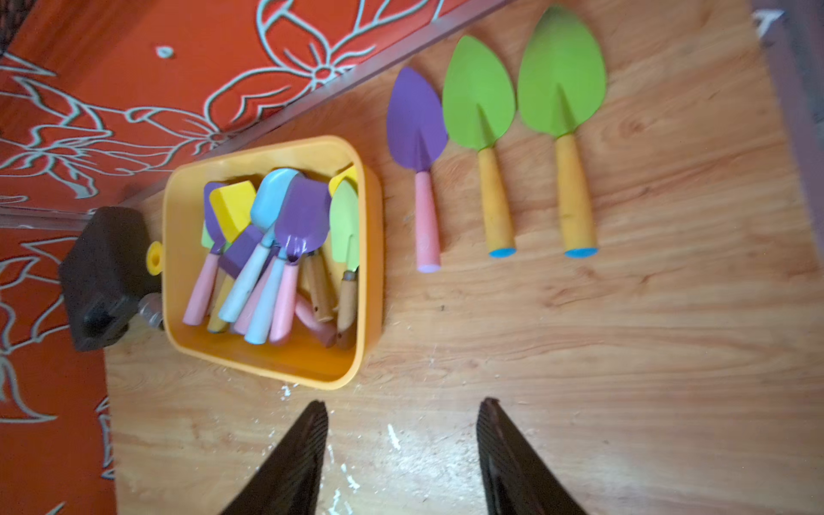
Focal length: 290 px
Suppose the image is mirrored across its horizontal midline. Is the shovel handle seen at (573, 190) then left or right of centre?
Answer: right
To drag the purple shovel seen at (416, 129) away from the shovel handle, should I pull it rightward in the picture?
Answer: no
